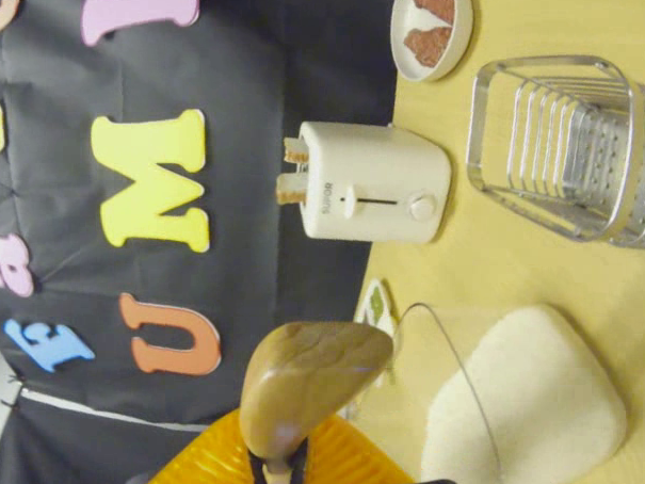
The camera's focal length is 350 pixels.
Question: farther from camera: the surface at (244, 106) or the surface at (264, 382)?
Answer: the surface at (244, 106)

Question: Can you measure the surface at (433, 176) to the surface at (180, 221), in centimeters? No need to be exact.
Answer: 58 cm

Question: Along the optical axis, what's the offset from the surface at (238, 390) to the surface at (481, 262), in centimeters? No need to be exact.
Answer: -59 cm

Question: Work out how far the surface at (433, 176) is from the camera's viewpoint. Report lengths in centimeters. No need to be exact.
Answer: 35 cm

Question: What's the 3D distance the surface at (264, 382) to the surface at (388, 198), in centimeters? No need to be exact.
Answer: 30 cm

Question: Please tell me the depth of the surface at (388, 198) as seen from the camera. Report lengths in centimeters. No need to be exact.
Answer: 35 cm

